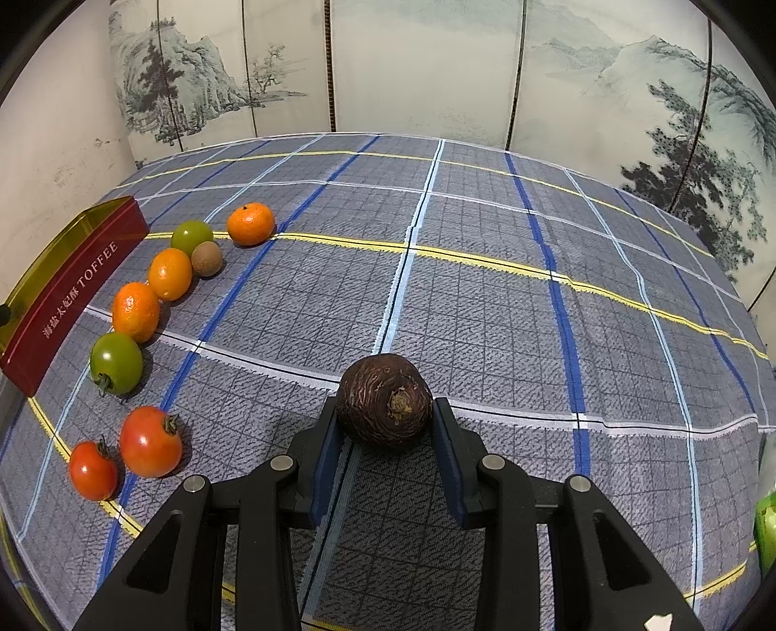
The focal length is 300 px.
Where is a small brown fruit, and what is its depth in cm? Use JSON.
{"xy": [383, 397], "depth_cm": 10.3}
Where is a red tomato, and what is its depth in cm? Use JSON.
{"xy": [149, 439], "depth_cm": 9.0}
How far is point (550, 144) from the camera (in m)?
0.575
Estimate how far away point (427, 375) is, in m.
0.140
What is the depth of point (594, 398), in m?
0.126
